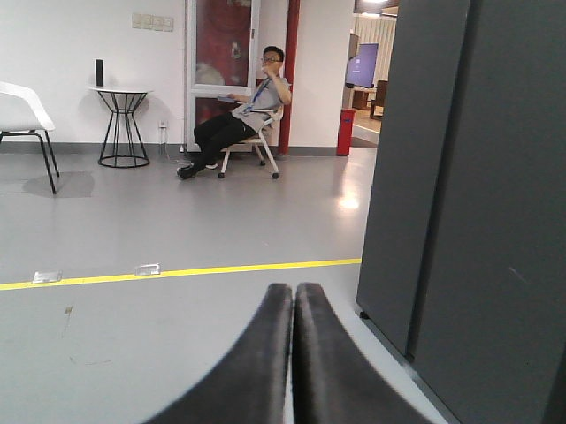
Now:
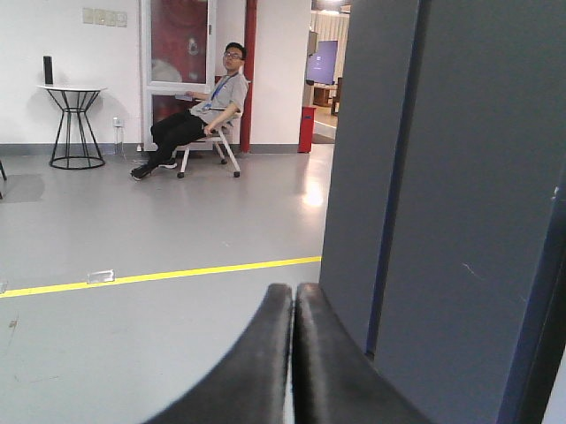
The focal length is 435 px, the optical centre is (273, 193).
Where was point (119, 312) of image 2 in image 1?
[165, 303]
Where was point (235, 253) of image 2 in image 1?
[274, 252]
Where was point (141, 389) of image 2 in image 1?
[187, 377]
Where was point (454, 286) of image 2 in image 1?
[499, 290]
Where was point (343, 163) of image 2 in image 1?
[386, 166]
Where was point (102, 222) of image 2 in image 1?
[147, 218]
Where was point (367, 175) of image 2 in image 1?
[411, 177]
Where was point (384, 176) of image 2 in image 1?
[428, 178]
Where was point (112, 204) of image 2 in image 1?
[157, 201]
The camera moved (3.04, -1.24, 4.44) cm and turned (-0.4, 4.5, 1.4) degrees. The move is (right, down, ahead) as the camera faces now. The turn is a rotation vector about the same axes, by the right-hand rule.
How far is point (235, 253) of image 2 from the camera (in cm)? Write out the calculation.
In image 1: (274, 252)
Lens distortion: small
With the camera's turn undone = (274, 252) rotated by (0.4, -4.5, -1.4) degrees = (241, 249)
Disparity in x = 241 - 235 = 6 px, too small to triangulate
Depth by eye ~ 243.0 cm
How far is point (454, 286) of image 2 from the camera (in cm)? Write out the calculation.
In image 1: (499, 290)
Lens distortion: small
With the camera's turn undone = (499, 290) rotated by (0.4, -4.5, -1.4) degrees = (459, 278)
Disparity in y = 278 - 286 = -8 px, too small to triangulate
Depth by eye ~ 114.8 cm
